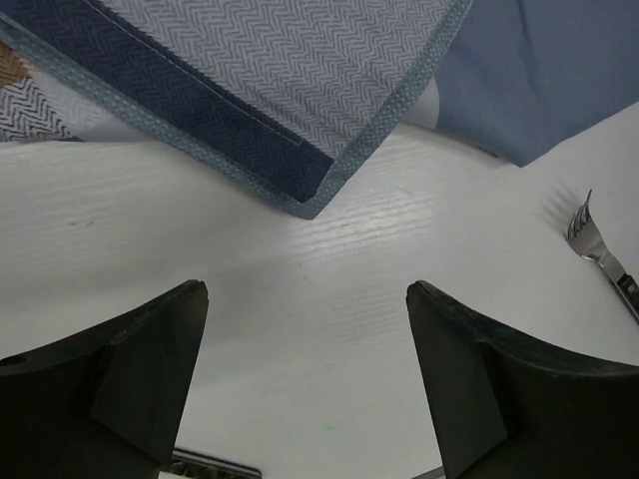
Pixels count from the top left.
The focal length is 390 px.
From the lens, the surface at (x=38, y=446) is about 2.6in away.
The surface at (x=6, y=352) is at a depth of 7.2in.
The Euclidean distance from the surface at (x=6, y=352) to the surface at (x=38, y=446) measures 6.1in.
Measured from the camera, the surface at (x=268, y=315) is 8.6in away.
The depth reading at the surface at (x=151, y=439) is 4.1in.
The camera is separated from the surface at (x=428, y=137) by 8.6in.
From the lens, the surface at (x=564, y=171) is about 10.1in away.
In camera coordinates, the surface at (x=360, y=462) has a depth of 10.8in.
